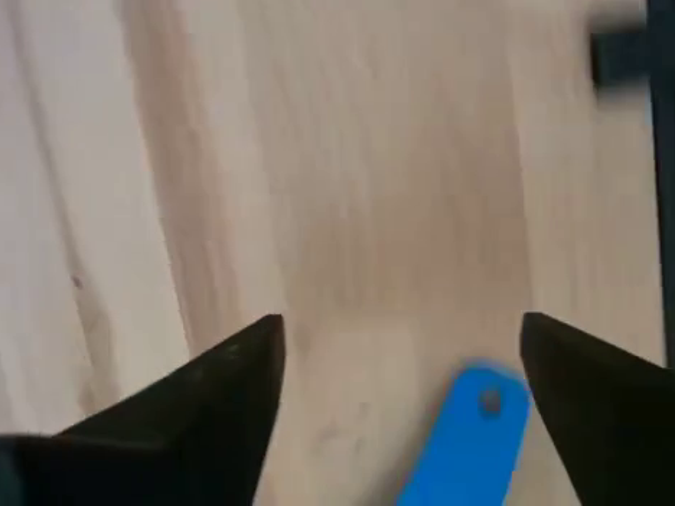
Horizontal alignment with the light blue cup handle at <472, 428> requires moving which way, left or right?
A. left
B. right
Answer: B
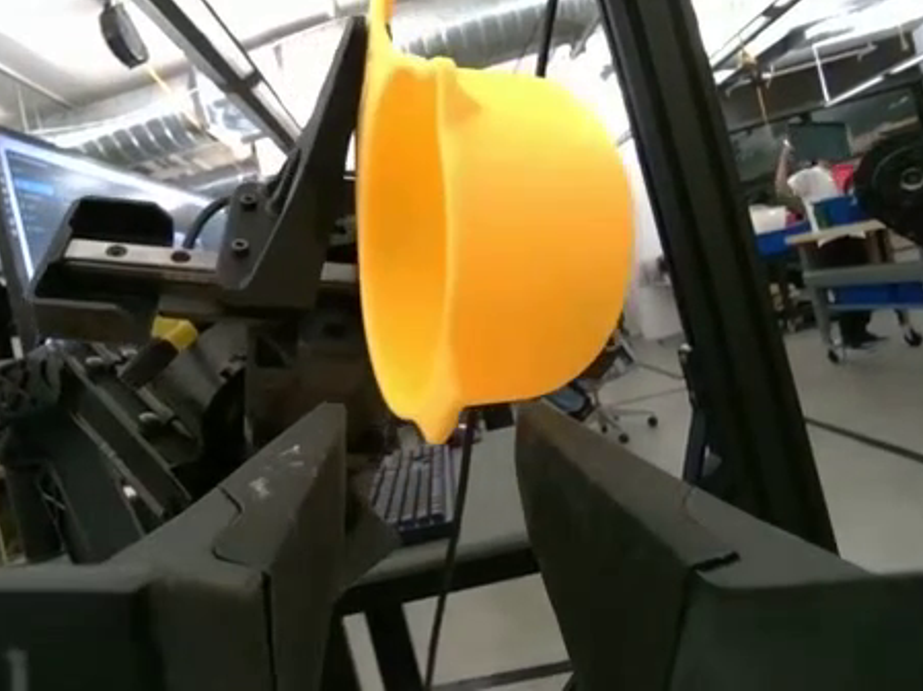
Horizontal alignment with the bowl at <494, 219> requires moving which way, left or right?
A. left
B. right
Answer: B
